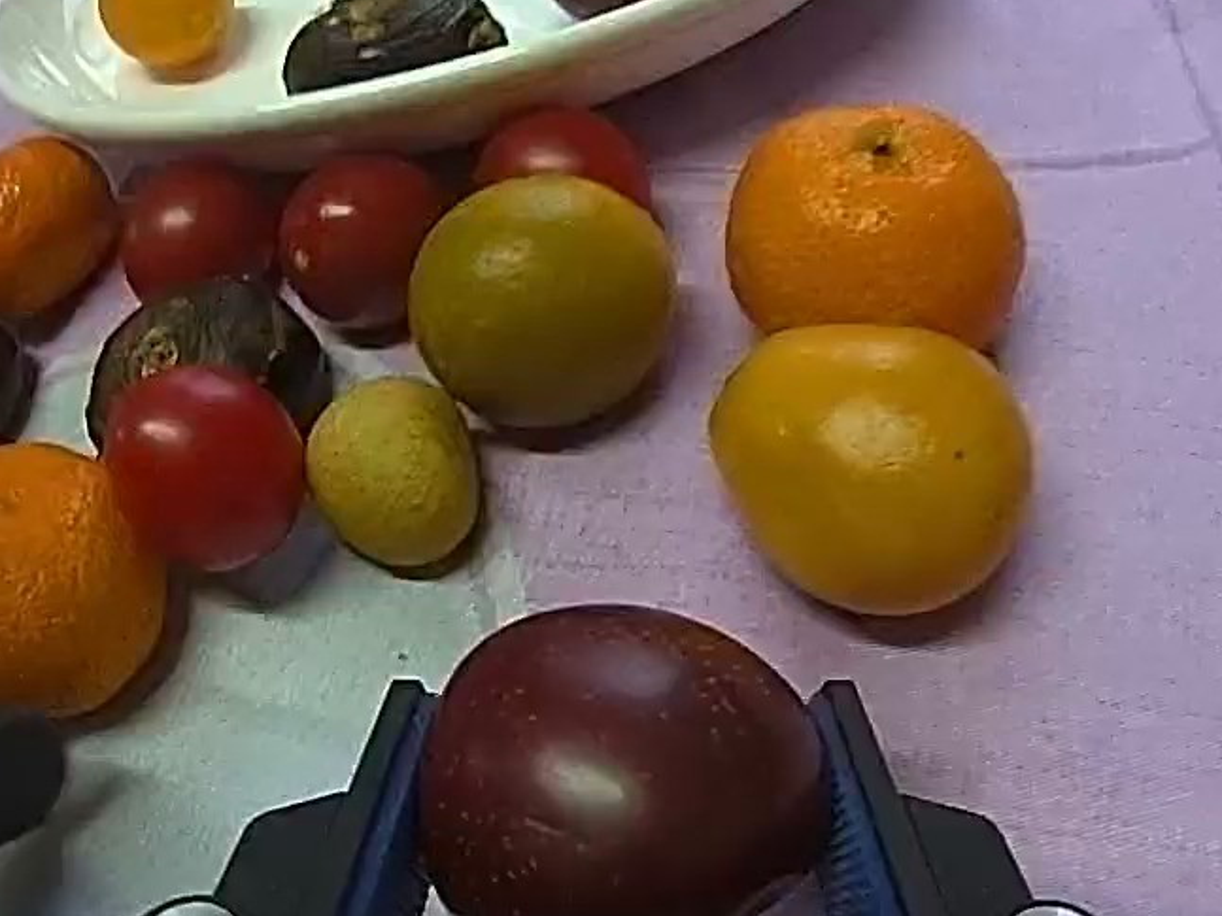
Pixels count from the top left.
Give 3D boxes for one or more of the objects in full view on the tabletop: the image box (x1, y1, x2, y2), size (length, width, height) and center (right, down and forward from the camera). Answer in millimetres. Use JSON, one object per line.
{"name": "yellow lemon", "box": [708, 327, 1033, 616], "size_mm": [38, 30, 30], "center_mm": [32, 6, 143]}
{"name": "red cherry tomato", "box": [102, 365, 306, 572], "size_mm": [27, 20, 34], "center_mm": [-56, 6, 164]}
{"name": "small yellow-green fruit", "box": [308, 376, 480, 572], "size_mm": [24, 21, 21], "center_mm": [-30, 4, 168]}

